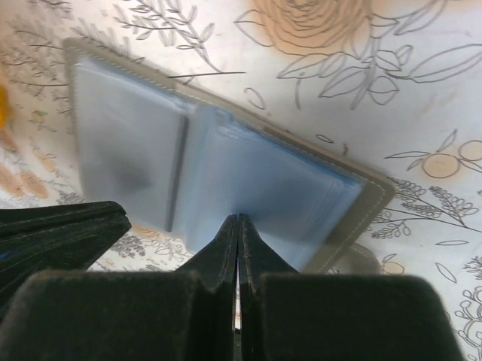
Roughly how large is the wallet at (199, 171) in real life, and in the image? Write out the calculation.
Actual size ≈ 16.5 cm
Edge pixels: (73, 111), (351, 243)
Apparent size = √((351 − 73)² + (243 − 111)²) = 308 px
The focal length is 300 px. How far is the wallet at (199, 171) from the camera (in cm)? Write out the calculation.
Depth = focal length × actual size / apparent size = 300 × 16.5 / 308 = 16.1 cm
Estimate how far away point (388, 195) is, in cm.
12.3
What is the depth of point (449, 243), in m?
0.124
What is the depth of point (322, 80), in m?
0.107
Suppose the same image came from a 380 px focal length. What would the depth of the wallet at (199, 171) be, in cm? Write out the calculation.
Depth = focal length × actual size / apparent size = 380 × 16.5 / 308 = 20.4 cm
